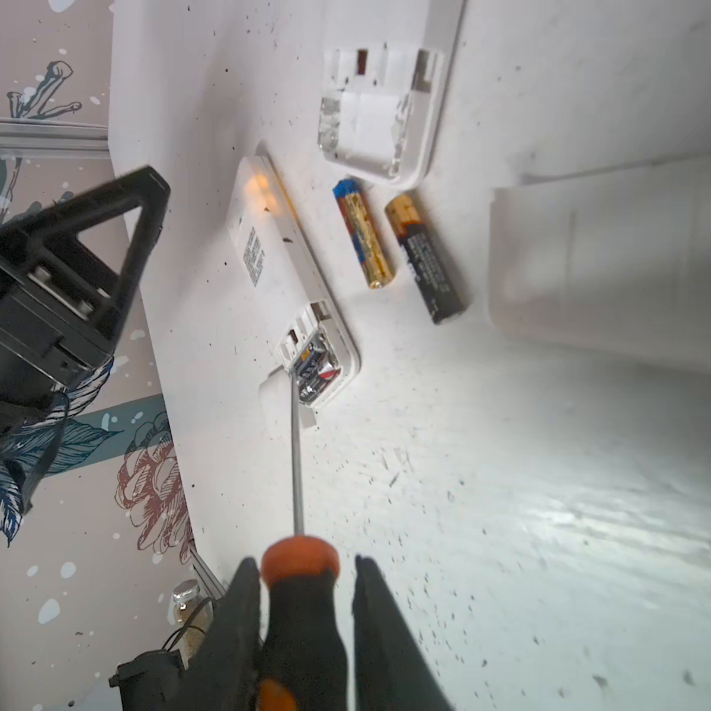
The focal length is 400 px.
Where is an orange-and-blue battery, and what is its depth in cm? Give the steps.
Position in the image: (348, 194)
Edge pixels: (342, 181), (383, 285)
Span in pixels = √((383 - 342)² + (285 - 181)²) = 112 px
Actual span ≈ 4.3 cm
Depth = focal length · actual span / span in pixels = 400 · 4.3 / 112 = 15.4 cm
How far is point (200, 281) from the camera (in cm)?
37.9
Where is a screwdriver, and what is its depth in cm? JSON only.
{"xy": [304, 653], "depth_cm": 7.6}
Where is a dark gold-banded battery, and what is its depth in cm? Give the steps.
Position in the image: (411, 230)
Edge pixels: (394, 198), (450, 317)
Span in pixels = √((450 - 394)² + (317 - 198)²) = 132 px
Actual span ≈ 4.2 cm
Depth = focal length · actual span / span in pixels = 400 · 4.2 / 132 = 12.7 cm
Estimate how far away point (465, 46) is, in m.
0.112
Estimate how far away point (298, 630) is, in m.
0.079
